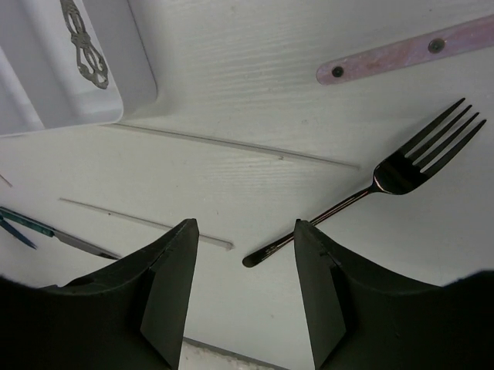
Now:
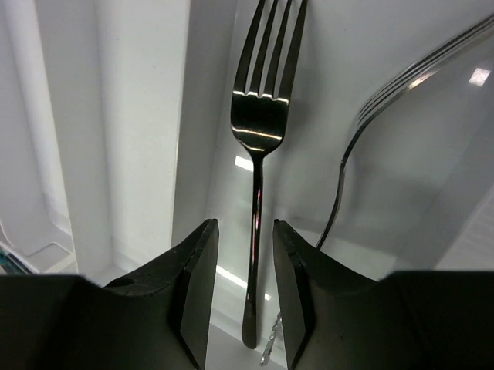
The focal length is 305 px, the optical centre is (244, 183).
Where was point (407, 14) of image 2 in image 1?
out of view
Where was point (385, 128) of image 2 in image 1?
out of view
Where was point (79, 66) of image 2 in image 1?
out of view
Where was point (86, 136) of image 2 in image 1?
out of view
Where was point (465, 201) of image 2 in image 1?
out of view
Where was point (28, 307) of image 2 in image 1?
on the gripper
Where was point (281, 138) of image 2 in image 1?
moved
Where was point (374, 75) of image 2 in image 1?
out of view
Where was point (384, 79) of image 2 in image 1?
out of view
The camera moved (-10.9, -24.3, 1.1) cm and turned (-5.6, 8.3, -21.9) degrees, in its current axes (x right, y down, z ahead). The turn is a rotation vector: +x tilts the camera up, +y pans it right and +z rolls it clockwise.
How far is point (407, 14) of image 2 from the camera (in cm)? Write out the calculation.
Match in image 1: out of view, so can't triangulate
Depth by eye ≈ 9.6 cm
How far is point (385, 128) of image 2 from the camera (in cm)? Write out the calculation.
Match in image 1: out of view, so can't triangulate
Depth by eye ≈ 11.3 cm
